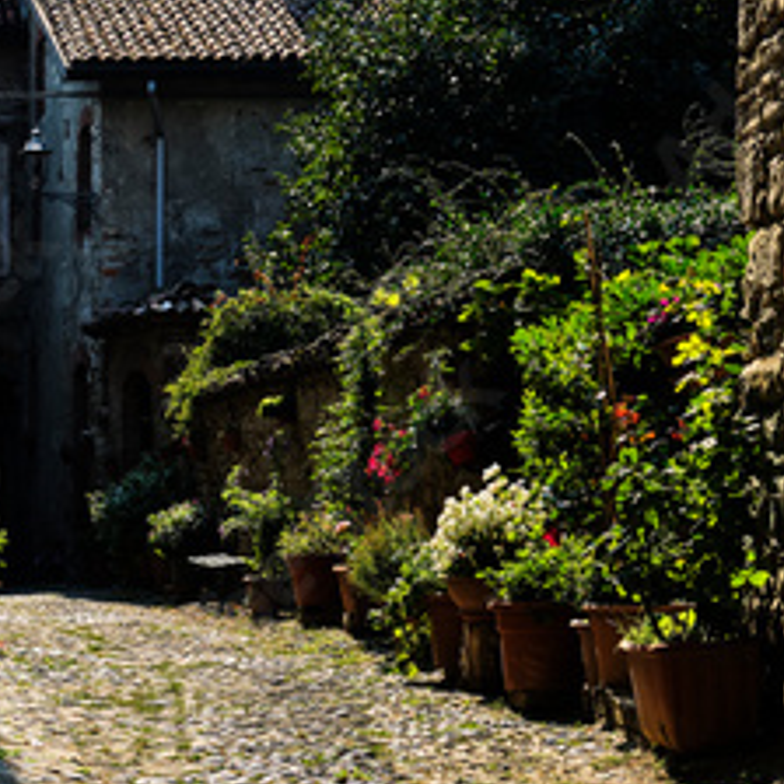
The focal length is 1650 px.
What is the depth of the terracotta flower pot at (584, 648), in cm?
779.5
